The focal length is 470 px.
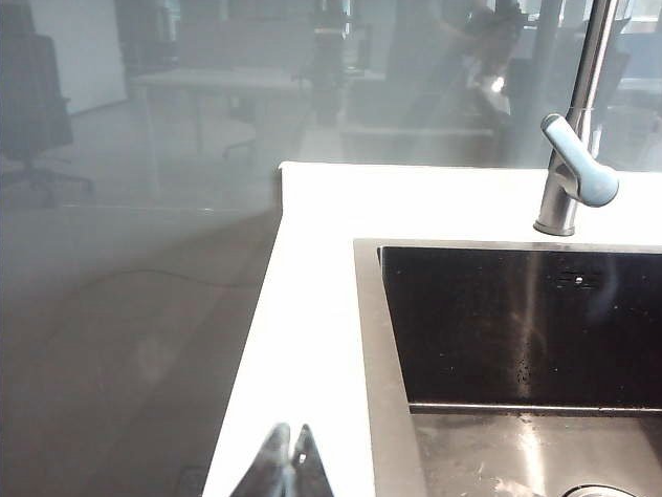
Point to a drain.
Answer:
(614,493)

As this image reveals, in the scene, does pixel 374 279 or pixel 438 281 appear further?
pixel 438 281

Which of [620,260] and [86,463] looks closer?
[620,260]

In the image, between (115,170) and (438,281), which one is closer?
(438,281)

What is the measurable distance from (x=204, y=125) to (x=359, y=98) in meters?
0.196

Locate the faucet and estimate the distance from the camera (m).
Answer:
(573, 165), 0.475 m

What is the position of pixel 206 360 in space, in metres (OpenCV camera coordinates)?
(-0.190, 0.171, 0.733)

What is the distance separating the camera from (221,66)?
1.881ft

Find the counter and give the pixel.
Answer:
(309, 290)

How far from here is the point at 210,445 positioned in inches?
31.56

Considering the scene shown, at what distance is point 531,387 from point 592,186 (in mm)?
245

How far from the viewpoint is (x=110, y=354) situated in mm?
727

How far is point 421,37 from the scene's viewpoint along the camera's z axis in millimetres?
564

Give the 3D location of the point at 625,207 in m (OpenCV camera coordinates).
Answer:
(0.392, -0.055, 0.629)

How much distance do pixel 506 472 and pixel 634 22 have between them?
21.03 inches

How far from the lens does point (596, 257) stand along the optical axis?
505 mm

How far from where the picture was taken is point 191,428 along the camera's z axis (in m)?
0.784

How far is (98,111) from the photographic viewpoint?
0.591 metres

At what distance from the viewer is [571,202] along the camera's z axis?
53.8 centimetres

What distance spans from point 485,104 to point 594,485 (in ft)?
1.449
